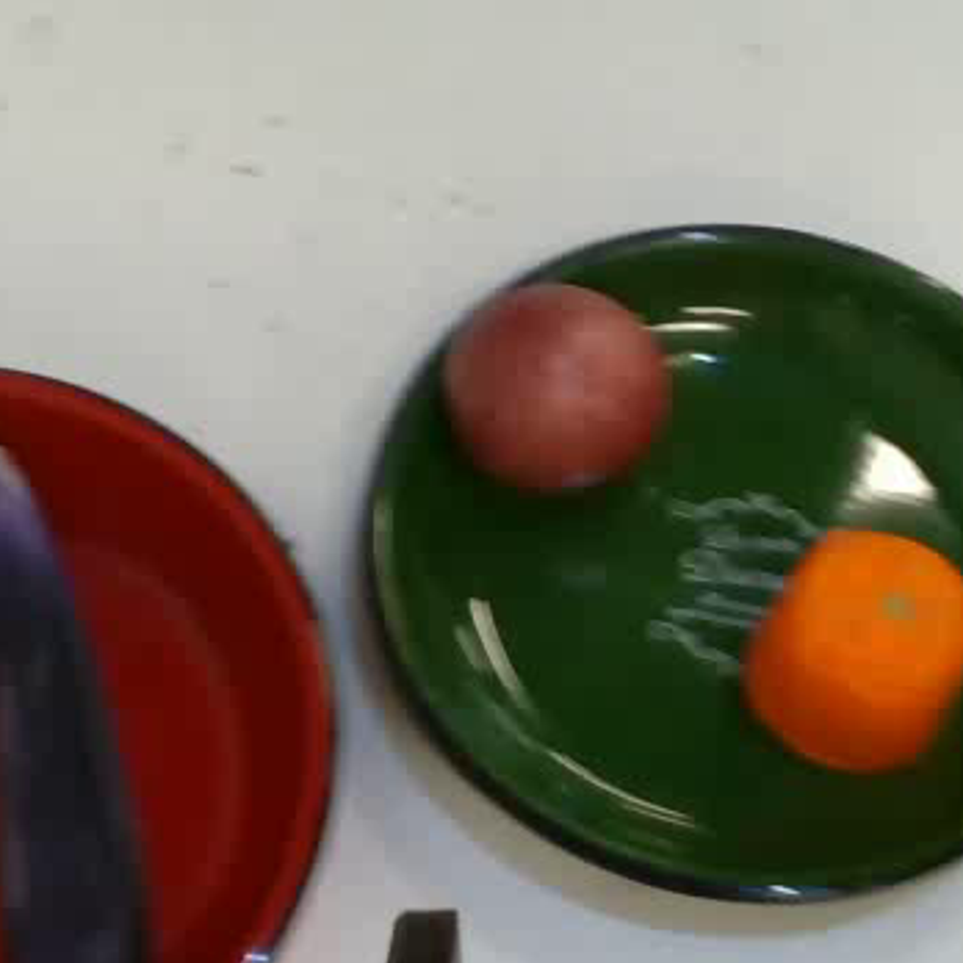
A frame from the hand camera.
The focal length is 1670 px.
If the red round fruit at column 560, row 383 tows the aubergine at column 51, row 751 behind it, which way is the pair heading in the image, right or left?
Right.
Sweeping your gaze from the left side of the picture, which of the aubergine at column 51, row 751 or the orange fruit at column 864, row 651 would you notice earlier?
The aubergine.
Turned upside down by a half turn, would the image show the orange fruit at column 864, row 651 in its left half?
Yes.
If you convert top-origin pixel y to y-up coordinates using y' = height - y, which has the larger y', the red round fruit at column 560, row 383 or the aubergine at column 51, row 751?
The red round fruit.
